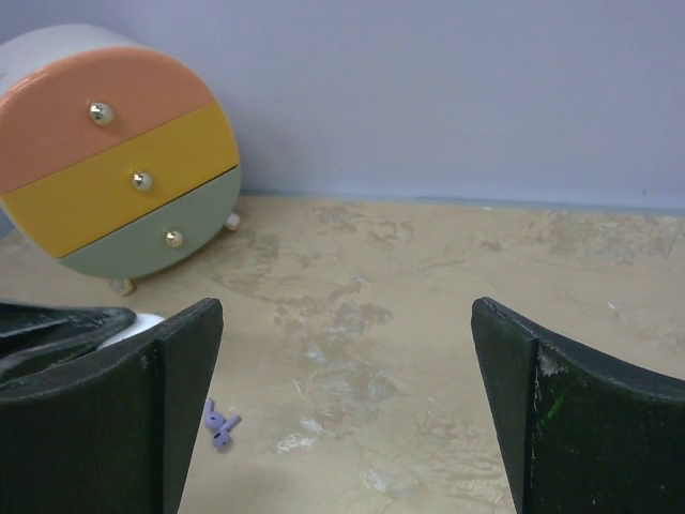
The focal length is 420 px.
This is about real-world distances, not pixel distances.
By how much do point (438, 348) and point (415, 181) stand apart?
0.839ft

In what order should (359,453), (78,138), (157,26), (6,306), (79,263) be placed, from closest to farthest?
(6,306)
(359,453)
(78,138)
(79,263)
(157,26)

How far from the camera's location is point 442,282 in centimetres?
46.2

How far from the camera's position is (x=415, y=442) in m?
0.349

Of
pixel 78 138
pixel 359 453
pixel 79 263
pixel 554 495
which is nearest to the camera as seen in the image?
pixel 554 495

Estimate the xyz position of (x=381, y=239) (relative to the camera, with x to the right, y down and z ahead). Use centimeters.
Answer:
(3.9, -2.9, 52.1)

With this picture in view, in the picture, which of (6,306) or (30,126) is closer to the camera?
(6,306)

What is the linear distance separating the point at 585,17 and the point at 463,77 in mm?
122

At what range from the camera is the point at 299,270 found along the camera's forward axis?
0.501 metres

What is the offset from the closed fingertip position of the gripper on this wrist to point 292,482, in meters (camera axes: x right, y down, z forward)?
(-0.045, 0.163, 0.190)

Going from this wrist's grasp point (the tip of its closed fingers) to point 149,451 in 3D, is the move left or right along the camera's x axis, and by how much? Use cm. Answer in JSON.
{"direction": "left", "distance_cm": 4.5}

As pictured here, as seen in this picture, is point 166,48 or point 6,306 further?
point 166,48

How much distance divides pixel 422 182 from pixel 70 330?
0.446 metres

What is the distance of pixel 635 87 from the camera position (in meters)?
0.428

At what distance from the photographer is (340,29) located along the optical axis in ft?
1.497

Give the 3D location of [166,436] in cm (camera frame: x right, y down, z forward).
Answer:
(-4.6, 4.4, 10.4)

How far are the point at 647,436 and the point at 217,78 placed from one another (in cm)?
58.3

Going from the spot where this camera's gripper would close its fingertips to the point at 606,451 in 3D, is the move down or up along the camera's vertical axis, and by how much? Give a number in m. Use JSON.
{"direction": "down", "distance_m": 0.017}

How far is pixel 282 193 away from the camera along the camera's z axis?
0.644 metres

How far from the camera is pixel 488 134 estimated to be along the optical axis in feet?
1.650

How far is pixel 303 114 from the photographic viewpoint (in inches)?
21.42

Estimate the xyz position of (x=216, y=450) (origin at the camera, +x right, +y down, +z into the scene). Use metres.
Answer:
(-0.116, 0.164, 0.365)

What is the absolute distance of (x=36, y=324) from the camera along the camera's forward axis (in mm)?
241

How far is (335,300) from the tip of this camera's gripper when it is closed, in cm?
31.6

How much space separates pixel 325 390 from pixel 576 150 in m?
0.395

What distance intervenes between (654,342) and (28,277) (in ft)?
2.406

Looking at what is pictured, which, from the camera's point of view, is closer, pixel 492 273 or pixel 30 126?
pixel 30 126
